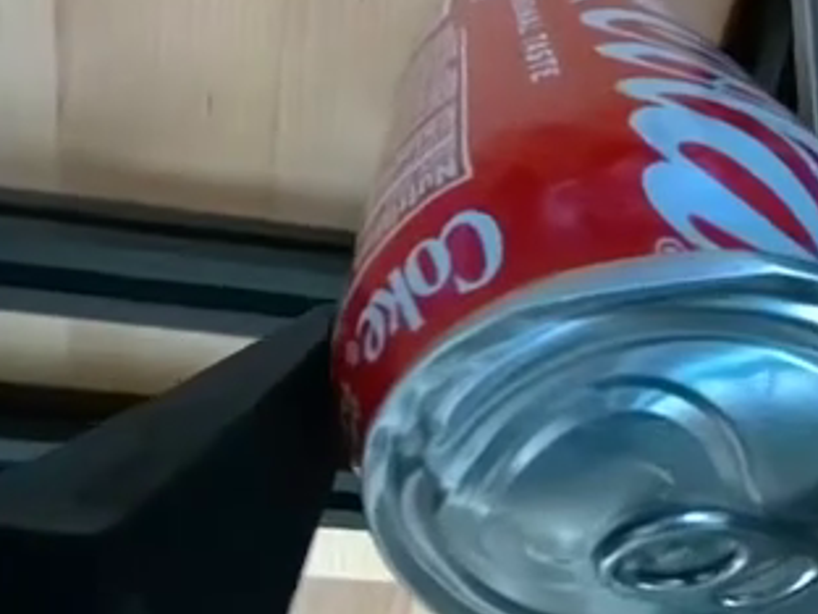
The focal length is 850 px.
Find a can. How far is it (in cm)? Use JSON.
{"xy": [648, 384], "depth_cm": 7.8}
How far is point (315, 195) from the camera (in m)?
0.204
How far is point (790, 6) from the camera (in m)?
0.184
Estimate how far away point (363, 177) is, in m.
0.203
